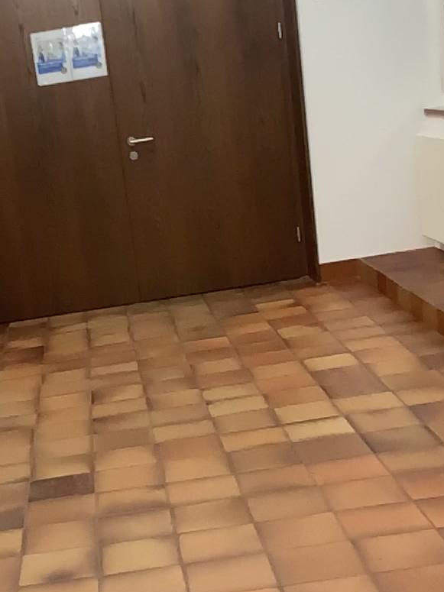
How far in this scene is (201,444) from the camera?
459 centimetres

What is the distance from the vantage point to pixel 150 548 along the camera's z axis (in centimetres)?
365

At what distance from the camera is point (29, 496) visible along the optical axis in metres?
4.23

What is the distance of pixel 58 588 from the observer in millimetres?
3431

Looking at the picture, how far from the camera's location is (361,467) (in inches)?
163
